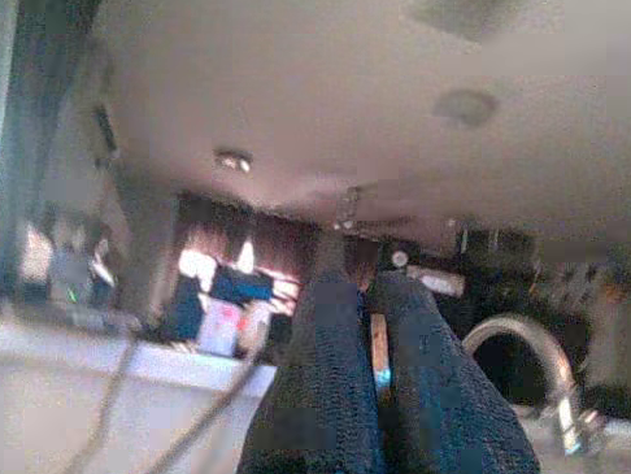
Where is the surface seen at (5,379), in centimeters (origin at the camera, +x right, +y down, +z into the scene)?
(-31.3, 14.5, 51.9)

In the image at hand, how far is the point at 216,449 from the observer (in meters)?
0.547

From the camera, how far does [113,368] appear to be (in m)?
0.539

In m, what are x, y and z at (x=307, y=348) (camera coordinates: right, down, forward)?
(-0.001, 0.015, 0.071)

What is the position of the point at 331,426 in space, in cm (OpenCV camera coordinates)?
(0.2, 2.2, 5.9)

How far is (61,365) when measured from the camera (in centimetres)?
53.1

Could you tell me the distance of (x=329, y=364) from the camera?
0.067m

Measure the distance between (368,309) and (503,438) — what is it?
0.031 m

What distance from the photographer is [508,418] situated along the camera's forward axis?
2.48 inches

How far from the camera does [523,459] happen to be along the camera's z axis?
0.059m

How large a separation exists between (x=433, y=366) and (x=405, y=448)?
1.1cm

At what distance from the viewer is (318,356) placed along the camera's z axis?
0.226ft

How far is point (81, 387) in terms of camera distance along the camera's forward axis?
21.08 inches

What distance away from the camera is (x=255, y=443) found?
0.205 feet
